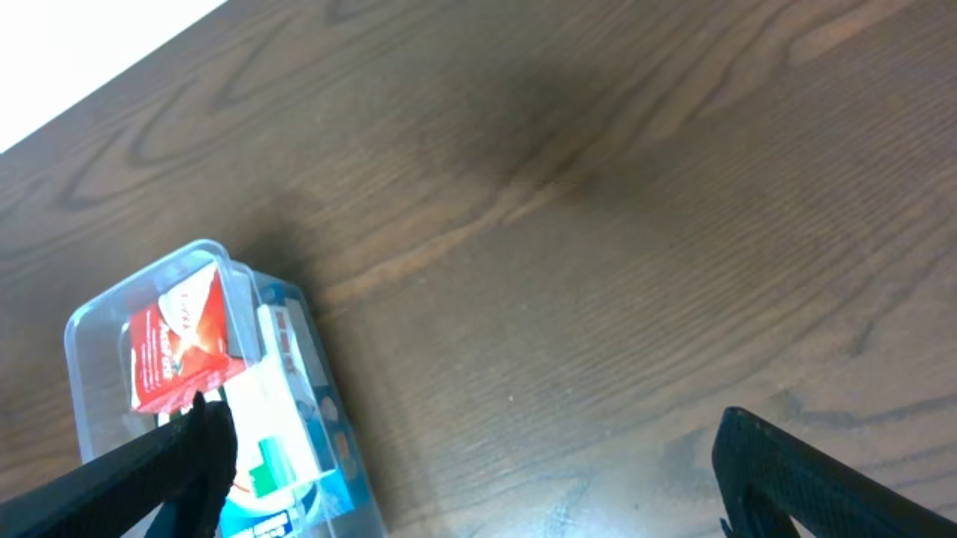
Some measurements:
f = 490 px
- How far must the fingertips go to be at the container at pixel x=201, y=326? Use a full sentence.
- Distance from the claw tips to the container is estimated at 27.5 centimeters.
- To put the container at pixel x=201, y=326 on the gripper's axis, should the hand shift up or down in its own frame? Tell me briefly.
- It's down in the gripper's frame.
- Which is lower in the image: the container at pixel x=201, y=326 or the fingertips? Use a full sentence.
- In the image, the fingertips appear lower than the container at pixel x=201, y=326.
